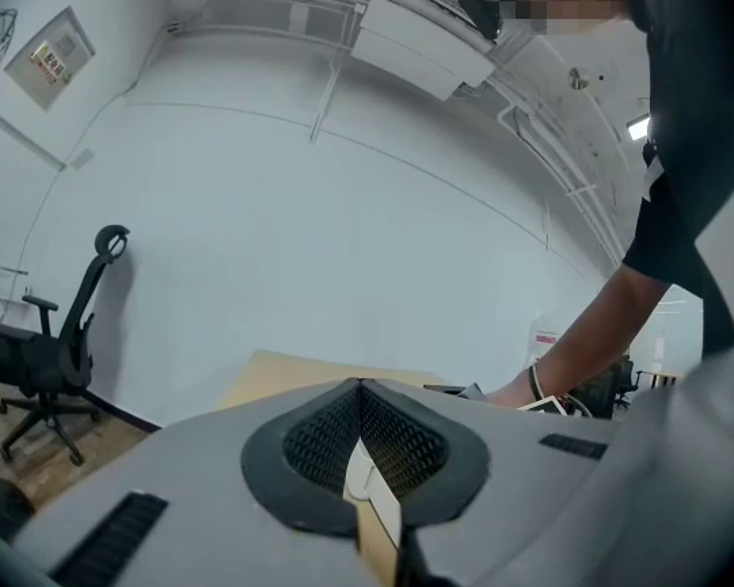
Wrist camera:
[request] Which sits closer to the camera, the spot at (x=499, y=228) or the spot at (x=452, y=363), in this frame?
[reply] spot at (x=452, y=363)
[request] what depth is the spot at (x=373, y=313) at
Measure in metres. Number only.
[reply] 1.2
[request] Please tell me the depth of the spot at (x=539, y=274) as seen from the camera. Measure in metres. Number only.
[reply] 1.8
[request] Check which of the spot at (x=455, y=118) and the spot at (x=300, y=349) is farther from the camera.
[reply] spot at (x=455, y=118)
[request] Give an estimate of the distance between the spot at (x=479, y=359) and the spot at (x=452, y=363). Measure in metres. Number only.
[reply] 0.3
[request] From the camera, how far is the spot at (x=479, y=359)? Measure in metres. Number only.
[reply] 1.4
[request] Please compute the straight-line distance between the spot at (x=539, y=274) and the spot at (x=300, y=349). Measure in metres. Number only.
[reply] 2.3
[request] Can you measure the spot at (x=455, y=118) to the spot at (x=373, y=313)? Measure in metres. Number only.
[reply] 1.9
